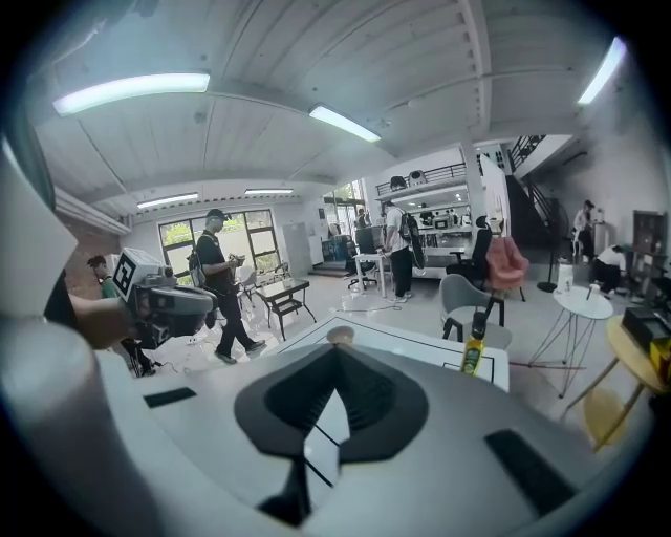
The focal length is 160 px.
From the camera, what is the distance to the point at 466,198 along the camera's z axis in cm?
621.0

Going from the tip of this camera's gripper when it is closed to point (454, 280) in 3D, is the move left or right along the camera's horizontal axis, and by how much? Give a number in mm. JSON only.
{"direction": "right", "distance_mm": 906}

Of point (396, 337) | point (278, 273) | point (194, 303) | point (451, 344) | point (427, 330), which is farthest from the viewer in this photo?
point (278, 273)

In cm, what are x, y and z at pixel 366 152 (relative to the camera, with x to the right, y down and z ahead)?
(66.0, -231.2, 281.4)

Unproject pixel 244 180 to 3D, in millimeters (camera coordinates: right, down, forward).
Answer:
(-1805, -1690, 2707)

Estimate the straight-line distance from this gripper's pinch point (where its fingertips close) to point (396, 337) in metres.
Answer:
0.577

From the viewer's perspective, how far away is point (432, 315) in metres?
1.837

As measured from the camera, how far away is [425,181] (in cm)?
253.6

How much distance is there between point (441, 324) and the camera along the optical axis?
87.4cm

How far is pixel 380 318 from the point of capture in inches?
81.50

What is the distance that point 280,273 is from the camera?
15.832ft

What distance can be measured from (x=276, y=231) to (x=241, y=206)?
1.406 m

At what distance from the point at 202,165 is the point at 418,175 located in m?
3.872

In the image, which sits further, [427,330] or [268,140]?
[268,140]

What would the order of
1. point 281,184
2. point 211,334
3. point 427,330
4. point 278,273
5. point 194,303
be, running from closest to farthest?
point 194,303 → point 427,330 → point 211,334 → point 281,184 → point 278,273

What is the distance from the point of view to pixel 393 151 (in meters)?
2.798

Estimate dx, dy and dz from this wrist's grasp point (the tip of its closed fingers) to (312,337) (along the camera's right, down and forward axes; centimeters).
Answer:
(-9.1, 27.9, 57.3)

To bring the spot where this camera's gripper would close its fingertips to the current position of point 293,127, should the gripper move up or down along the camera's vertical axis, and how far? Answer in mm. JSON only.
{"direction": "up", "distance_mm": 1982}

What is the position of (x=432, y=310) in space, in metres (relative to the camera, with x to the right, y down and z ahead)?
(1.351, 0.638, 1.920)

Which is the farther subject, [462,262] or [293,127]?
[462,262]

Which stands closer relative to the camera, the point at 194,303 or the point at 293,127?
the point at 194,303

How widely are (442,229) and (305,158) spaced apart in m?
2.940

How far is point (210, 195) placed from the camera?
3271mm

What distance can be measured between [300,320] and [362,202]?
17.625ft

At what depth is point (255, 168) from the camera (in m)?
2.645

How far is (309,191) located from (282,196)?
96.9 cm

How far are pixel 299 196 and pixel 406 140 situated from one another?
408.0 cm
